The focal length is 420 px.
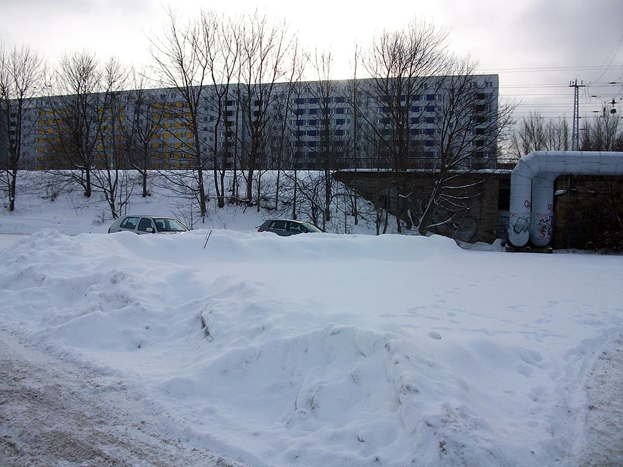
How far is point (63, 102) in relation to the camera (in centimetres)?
3342

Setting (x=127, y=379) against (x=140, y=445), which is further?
(x=127, y=379)

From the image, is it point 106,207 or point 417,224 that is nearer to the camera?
point 417,224

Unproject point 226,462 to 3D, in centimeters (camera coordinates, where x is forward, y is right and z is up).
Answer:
(318, -64, -174)

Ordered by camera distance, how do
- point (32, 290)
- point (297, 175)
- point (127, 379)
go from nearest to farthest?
point (127, 379), point (32, 290), point (297, 175)

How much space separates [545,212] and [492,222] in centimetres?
362

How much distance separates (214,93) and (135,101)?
656cm

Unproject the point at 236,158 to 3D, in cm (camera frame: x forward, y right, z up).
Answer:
(3266, -587, 588)

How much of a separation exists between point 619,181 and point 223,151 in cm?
2561

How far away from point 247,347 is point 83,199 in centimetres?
3377

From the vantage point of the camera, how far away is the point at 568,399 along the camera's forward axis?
4.13 metres

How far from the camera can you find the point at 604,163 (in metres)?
22.3

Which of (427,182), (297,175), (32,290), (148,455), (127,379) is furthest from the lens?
(297,175)

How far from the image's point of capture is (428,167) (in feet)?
86.7

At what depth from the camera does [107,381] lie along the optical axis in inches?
177

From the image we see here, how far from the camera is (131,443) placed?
337 cm

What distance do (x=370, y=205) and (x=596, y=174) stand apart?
41.7 feet

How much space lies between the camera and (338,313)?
5789 millimetres

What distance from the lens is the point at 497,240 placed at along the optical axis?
26123 mm

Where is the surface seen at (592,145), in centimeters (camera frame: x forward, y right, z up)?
(4123, 2762, 863)

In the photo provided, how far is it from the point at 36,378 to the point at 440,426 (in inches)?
165

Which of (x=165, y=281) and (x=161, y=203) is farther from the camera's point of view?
(x=161, y=203)

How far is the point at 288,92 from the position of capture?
31702mm
